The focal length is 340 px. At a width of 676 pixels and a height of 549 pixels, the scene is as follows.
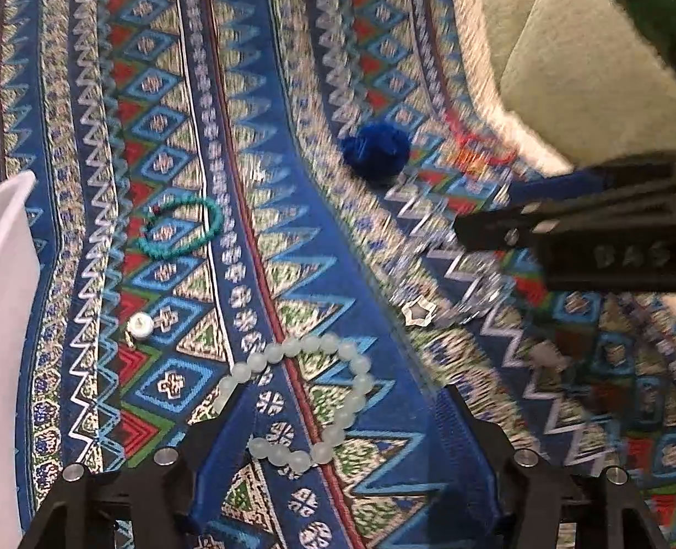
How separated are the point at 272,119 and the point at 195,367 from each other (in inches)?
7.94

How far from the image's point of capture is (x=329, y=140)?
261 millimetres

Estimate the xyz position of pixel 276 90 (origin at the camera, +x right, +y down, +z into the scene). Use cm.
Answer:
(-5.1, -15.3, 24.8)

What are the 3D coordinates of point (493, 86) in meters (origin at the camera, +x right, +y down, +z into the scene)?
(0.165, -0.206, 0.298)

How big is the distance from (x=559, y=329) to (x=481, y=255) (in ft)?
0.195

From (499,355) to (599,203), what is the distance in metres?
0.084

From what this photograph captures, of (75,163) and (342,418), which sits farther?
(75,163)

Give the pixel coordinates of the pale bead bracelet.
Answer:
[344,355]

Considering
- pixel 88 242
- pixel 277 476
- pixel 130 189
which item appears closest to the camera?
pixel 277 476

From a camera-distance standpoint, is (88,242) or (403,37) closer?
(88,242)

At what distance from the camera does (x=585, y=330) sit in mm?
142

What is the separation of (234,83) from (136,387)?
232 millimetres

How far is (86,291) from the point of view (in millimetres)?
169

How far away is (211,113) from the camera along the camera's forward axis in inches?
9.27

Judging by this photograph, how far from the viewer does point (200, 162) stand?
0.777ft

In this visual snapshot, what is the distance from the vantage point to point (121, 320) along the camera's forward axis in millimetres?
155

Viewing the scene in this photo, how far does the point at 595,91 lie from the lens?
0.622ft

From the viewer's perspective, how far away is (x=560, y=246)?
2.98 inches
